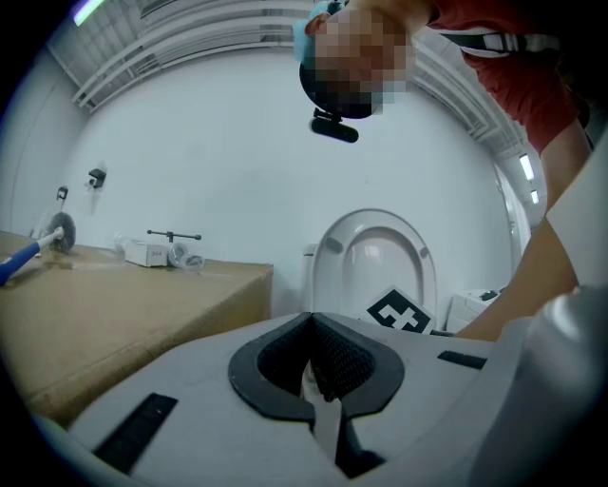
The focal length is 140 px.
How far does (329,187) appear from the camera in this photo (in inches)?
22.73

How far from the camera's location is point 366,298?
302mm

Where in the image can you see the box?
(114, 304)

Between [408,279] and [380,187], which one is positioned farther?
[380,187]

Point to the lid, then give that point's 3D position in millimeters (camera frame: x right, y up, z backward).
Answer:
[380,257], at (181, -38, -330)

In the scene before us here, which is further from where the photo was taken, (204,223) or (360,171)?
(360,171)

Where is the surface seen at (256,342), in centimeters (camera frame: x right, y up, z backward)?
(-2.6, -5.3, -6.3)

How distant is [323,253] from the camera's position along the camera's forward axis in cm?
29.6

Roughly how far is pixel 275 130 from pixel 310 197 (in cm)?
40.0

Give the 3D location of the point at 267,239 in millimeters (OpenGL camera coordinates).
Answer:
(-145, 9, -512)

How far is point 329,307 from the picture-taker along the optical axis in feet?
0.883

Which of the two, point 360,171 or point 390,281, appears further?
point 360,171

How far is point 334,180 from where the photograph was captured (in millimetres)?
587

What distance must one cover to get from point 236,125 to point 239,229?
0.564m

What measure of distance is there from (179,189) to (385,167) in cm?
99.9

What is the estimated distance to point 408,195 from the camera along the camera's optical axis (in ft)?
2.110

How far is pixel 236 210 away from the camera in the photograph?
509 mm

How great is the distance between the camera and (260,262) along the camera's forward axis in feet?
1.630

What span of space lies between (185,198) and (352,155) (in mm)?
791
